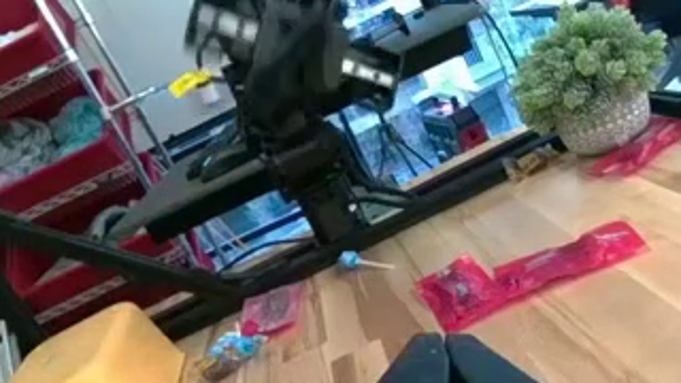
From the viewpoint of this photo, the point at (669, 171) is 58.5 centimeters away.
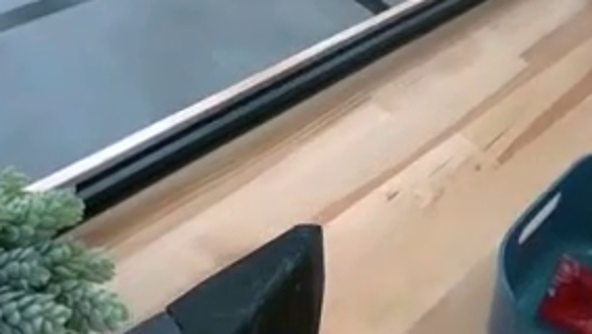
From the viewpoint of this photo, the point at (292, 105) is 51.7 centimeters away.
